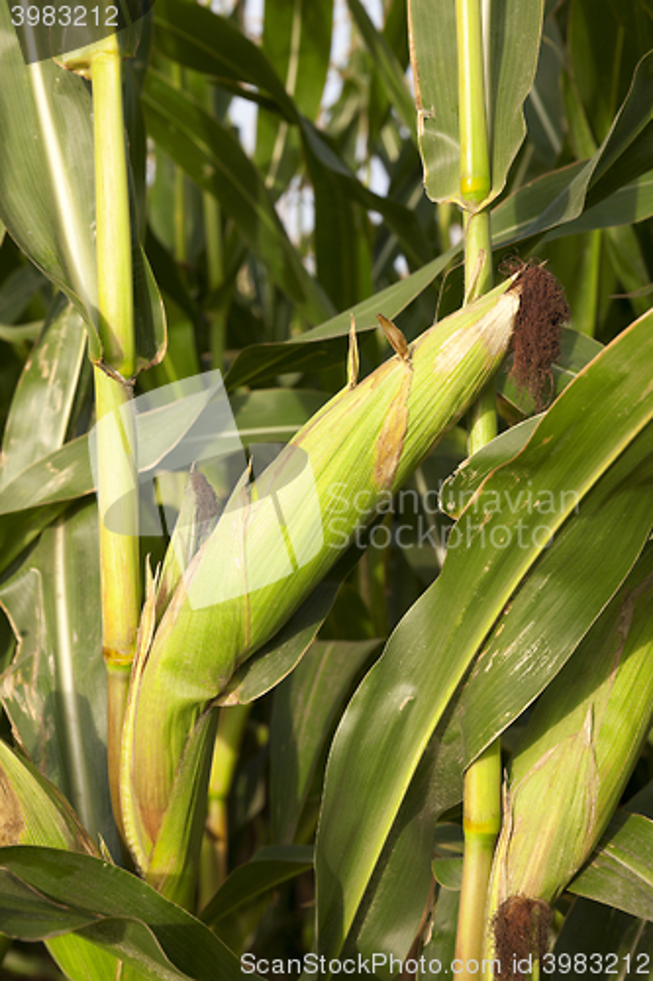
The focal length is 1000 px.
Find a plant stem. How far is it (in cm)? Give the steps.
Pixel: (114, 401)
Edges: (114, 36), (120, 825)
Size in pixels = √((120 - 114)² + (825 - 36)²) = 789 px
Physical size ≈ 32.0 cm
Distance from the camera = focal length × physical size / size in pixels = 1000 × 32.0 / 789 = 40.6 cm
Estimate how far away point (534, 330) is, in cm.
36.8
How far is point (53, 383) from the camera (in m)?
0.56
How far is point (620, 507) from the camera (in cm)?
37.7
